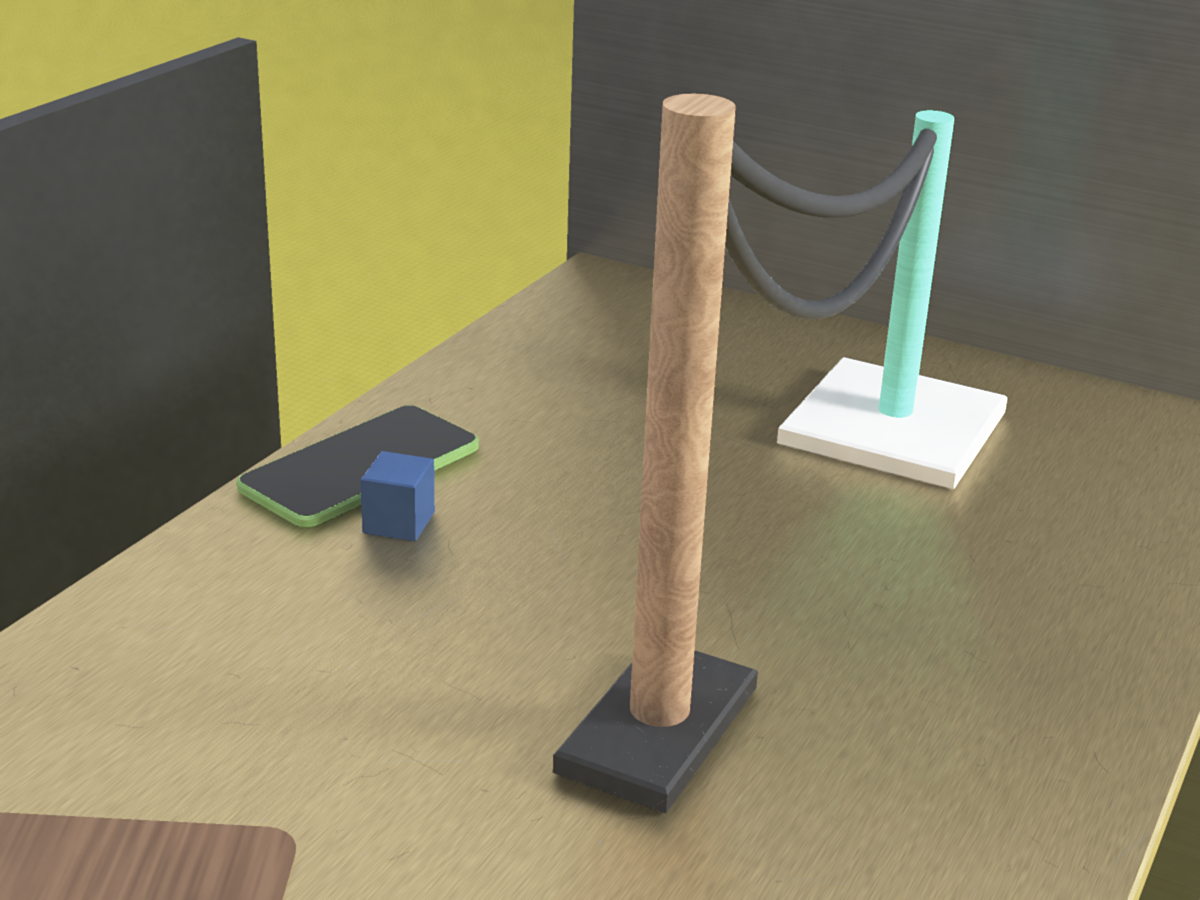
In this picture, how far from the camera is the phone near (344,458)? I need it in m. Around 1.069m.
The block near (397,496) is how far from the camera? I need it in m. Around 0.988m.
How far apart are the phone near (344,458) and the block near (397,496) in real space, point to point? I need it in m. Around 0.094m.
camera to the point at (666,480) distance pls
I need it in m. Around 0.767m.
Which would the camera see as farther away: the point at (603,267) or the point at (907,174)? The point at (603,267).
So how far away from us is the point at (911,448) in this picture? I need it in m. Around 1.092m.
